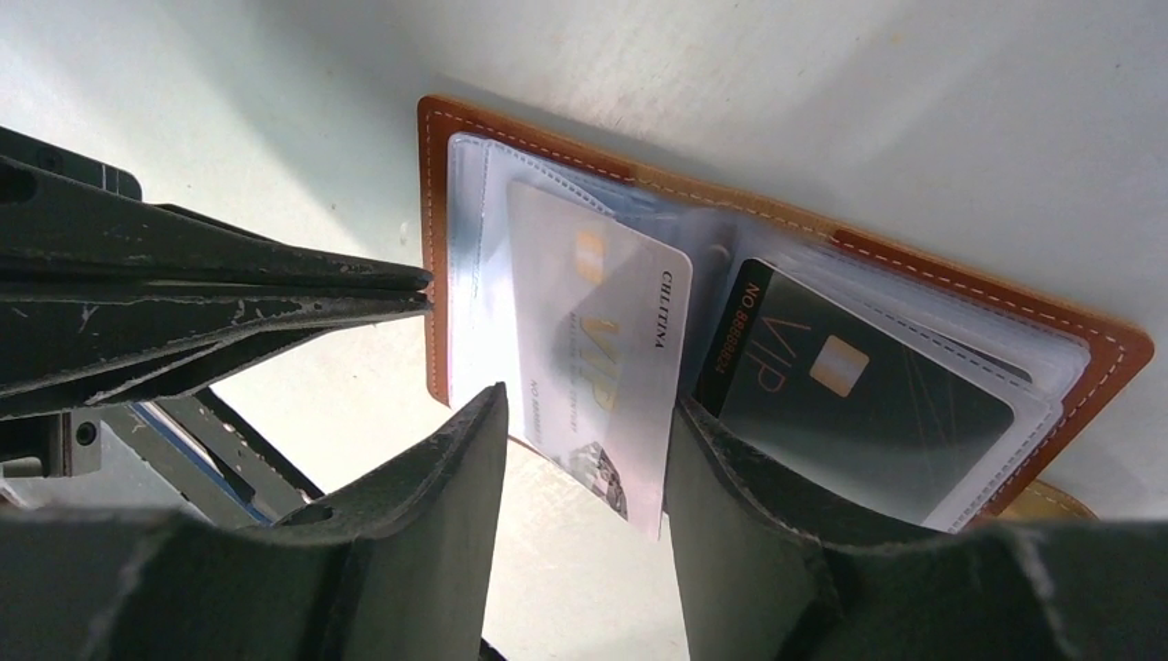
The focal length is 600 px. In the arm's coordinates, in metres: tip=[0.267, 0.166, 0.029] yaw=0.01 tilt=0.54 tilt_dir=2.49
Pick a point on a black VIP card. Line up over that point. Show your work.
Black VIP card: at (817, 386)
Where the gripper would land: (582, 397)
Gap right in the picture ≈ 0.052 m
Gap up in the picture ≈ 0.019 m
Picture right, in the arm's axes = (cos(yaw), sin(yaw)) = (cos(0.01), sin(0.01)) = (1.000, 0.010)
Picture up, in the arm's axes = (-sin(yaw), cos(yaw)) = (-0.010, 1.000)
Move = gap right × picture right + gap up × picture up = 0.052 × (1.000, 0.010) + 0.019 × (-0.010, 1.000) = (0.052, 0.020) m
Goal = tip + move = (0.267, 0.166) + (0.052, 0.020) = (0.319, 0.186) m
Distance to move = √(0.052² + 0.020²) = 0.056 m
Lined up before the move (within 0.02 m)? 0.056 ≥ 0.02, so no
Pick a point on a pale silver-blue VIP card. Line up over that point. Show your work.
Pale silver-blue VIP card: at (602, 278)
Where the gripper would land: (582, 397)
Gap right in the picture ≈ 0.004 m
Gap up in the picture ≈ 0.034 m
Picture right, in the arm's axes = (cos(yaw), sin(yaw)) = (cos(0.01), sin(0.01)) = (1.000, 0.010)
Picture up, in the arm's axes = (-sin(yaw), cos(yaw)) = (-0.010, 1.000)
Move = gap right × picture right + gap up × picture up = 0.004 × (1.000, 0.010) + 0.034 × (-0.010, 1.000) = (0.004, 0.034) m
Goal = tip + move = (0.267, 0.166) + (0.004, 0.034) = (0.271, 0.200) m
Distance to move = √(0.004² + 0.034²) = 0.034 m
Lined up before the move (within 0.02 m)? 0.034 ≥ 0.02, so no
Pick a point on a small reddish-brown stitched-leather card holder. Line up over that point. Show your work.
Small reddish-brown stitched-leather card holder: at (1113, 344)
Where the gripper would land: (582, 397)
Gap right in the picture ≈ 0.100 m
Gap up in the picture ≈ 0.034 m
Picture right, in the arm's axes = (cos(yaw), sin(yaw)) = (cos(0.01), sin(0.01)) = (1.000, 0.010)
Picture up, in the arm's axes = (-sin(yaw), cos(yaw)) = (-0.010, 1.000)
Move = gap right × picture right + gap up × picture up = 0.100 × (1.000, 0.010) + 0.034 × (-0.010, 1.000) = (0.100, 0.035) m
Goal = tip + move = (0.267, 0.166) + (0.100, 0.035) = (0.367, 0.201) m
Distance to move = √(0.100² + 0.035²) = 0.106 m
Lined up before the move (within 0.02 m)? 0.106 ≥ 0.02, so no
